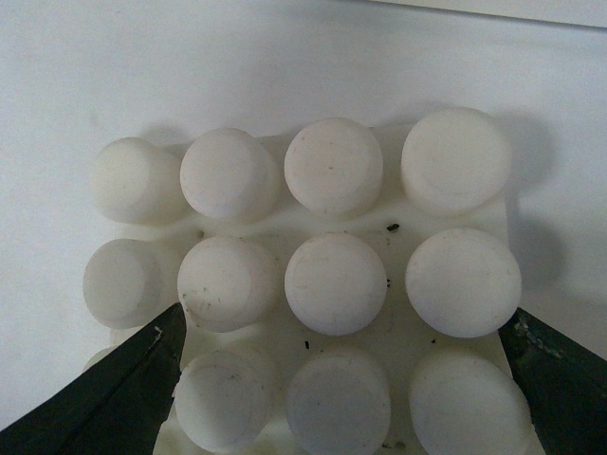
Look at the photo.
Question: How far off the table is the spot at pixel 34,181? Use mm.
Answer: It's 0 millimetres up.

